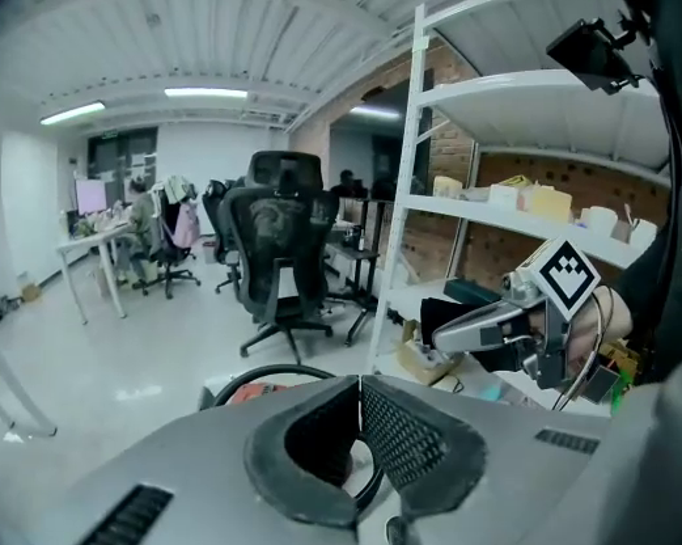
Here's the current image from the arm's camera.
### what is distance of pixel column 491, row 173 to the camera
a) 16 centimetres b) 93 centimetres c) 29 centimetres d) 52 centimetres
b

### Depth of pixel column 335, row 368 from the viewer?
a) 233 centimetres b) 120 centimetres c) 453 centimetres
b

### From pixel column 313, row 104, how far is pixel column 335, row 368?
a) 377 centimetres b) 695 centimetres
a

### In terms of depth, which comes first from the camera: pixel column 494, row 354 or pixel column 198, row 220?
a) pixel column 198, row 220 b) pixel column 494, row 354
b

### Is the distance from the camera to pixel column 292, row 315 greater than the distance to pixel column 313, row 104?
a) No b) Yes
a

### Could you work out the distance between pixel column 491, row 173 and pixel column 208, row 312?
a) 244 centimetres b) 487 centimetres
a

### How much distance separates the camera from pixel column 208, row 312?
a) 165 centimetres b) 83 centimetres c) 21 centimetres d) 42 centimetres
a

